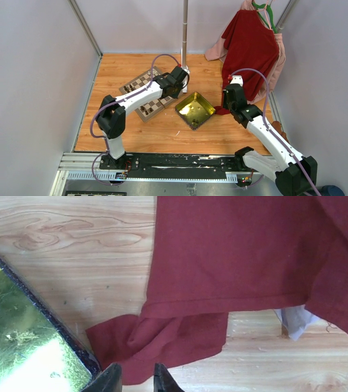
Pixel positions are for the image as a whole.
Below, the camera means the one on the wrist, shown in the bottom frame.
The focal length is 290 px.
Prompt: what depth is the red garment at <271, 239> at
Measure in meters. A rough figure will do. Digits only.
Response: 0.22

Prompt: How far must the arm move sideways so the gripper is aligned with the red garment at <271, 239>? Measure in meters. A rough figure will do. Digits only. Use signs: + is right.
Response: 0.10

